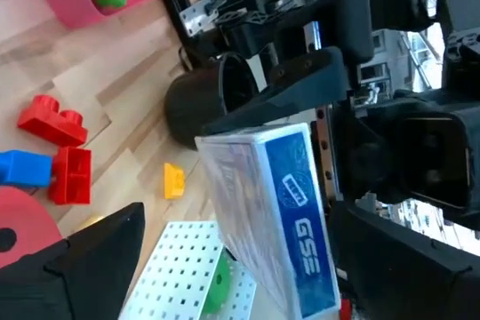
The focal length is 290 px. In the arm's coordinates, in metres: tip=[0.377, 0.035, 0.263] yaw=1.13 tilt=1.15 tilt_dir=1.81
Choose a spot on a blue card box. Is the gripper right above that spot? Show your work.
Blue card box: at (283, 213)
Going straight down, the gripper lands at: (240, 212)
Gap right in the picture ~ -0.008 m (measured in the arm's xy plane; from this camera angle, the point appears right of the landing spot)
Gap up in the picture ~ -0.003 m
Picture right, in the arm's axes = (cos(yaw), sin(yaw)) = (cos(1.13), sin(1.13)) = (0.427, 0.904)
Picture up, in the arm's axes = (-sin(yaw), cos(yaw)) = (-0.904, 0.427)
Move = gap right * picture right + gap up * picture up = -0.008 * (0.427, 0.904) + (-0.003) * (-0.904, 0.427) = (-0.001, -0.009) m
Goal = tip + move = (0.377, 0.035) + (-0.001, -0.009) = (0.376, 0.026) m
Distance to move = sqrt((-0.001)**2 + (-0.009)**2) = 0.009 m
Lined up (within 0.02 m)? 0.009 < 0.02, so yes
